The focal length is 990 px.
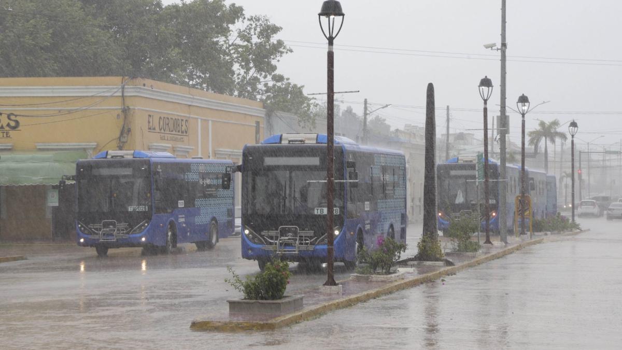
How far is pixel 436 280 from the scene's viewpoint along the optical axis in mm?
20453

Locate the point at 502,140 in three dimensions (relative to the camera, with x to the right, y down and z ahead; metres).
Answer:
(6.95, -1.25, 36.12)

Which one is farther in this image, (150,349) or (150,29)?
(150,29)

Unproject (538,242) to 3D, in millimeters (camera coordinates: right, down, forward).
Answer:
(8933, 2669, 39000)

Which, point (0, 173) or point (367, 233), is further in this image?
point (0, 173)

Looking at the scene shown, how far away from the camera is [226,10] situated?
202 feet

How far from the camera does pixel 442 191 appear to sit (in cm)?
4212

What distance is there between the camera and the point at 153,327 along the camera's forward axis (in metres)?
13.1

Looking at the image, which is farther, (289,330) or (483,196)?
(483,196)

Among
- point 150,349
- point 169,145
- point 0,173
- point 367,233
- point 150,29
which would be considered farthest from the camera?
point 150,29

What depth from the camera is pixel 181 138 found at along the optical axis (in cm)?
4416

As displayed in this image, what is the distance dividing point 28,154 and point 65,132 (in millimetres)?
2275

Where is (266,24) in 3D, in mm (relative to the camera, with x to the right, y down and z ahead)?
(-2931, -9861, 64875)

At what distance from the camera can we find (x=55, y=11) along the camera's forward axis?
53375mm

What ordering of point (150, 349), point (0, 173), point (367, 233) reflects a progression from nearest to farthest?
point (150, 349) < point (367, 233) < point (0, 173)

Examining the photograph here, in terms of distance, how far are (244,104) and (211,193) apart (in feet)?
55.5

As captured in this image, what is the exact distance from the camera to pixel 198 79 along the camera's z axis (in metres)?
63.3

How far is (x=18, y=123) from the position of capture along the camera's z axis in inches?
1574

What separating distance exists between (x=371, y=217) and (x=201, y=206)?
10303 millimetres

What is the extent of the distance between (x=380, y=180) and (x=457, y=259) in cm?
291

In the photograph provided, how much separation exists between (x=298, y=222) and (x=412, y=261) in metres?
3.33

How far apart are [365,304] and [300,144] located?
7.49 metres

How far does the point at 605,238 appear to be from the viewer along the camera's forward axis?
44.1 metres
